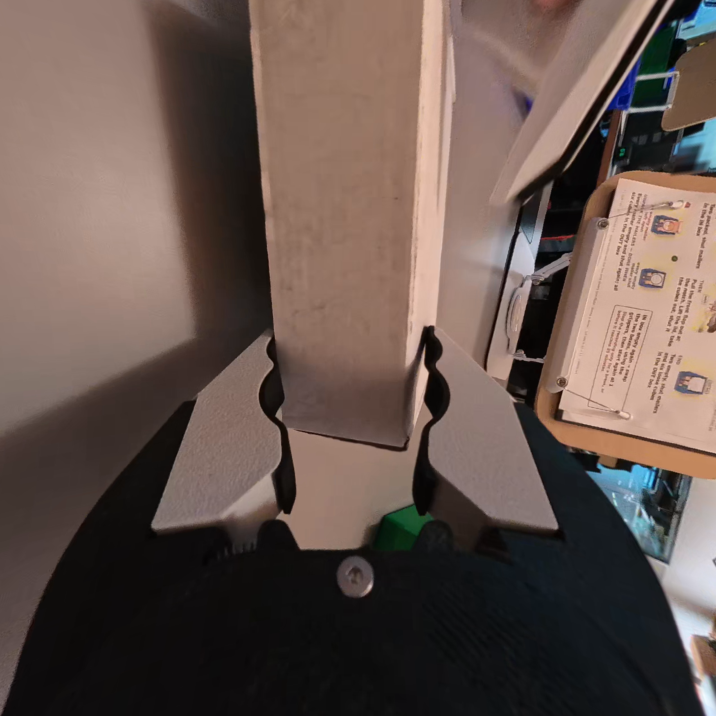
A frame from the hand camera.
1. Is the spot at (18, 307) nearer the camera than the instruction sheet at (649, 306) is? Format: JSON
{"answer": true}
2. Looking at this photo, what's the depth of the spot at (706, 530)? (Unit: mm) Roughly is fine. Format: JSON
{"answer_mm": 5045}
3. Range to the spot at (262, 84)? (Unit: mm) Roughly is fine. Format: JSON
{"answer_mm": 96}
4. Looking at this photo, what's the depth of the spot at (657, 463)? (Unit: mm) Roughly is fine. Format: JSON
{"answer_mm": 386}
